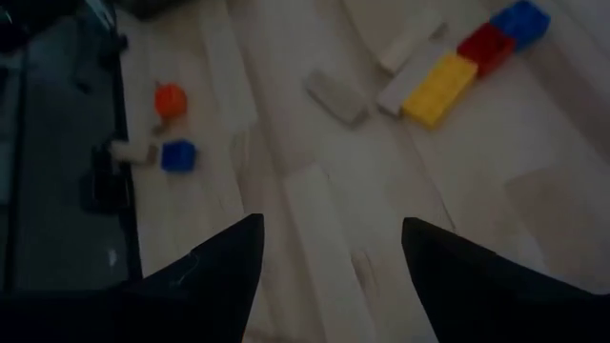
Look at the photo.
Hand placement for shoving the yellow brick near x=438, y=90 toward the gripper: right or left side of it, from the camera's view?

Right

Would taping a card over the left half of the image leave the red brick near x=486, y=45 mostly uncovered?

Yes

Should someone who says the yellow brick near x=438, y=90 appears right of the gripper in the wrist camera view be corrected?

No

